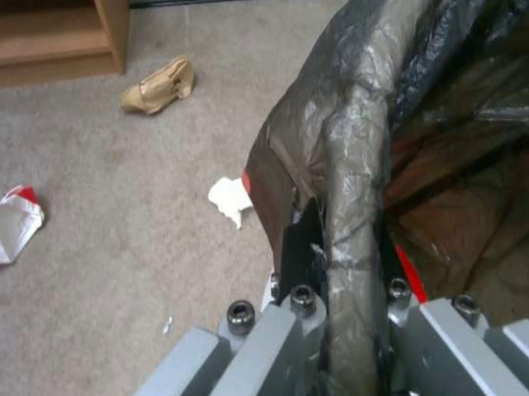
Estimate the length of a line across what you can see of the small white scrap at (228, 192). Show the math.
Actual span ≈ 8.0 cm
Edges: (217, 181), (244, 209)
Span in the image = √((244 − 217)² + (209 − 181)²) = 39 px
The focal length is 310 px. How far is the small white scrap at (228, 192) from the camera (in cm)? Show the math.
Distance = focal length × actual span / span in the image = 310 × 8.0 / 39 = 63.6 cm
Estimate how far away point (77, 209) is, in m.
0.65
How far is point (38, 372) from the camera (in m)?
0.49
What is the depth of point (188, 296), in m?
0.56
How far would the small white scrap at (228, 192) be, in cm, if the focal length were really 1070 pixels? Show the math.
Distance = focal length × actual span / span in the image = 1070 × 8.0 / 39 = 219.5 cm
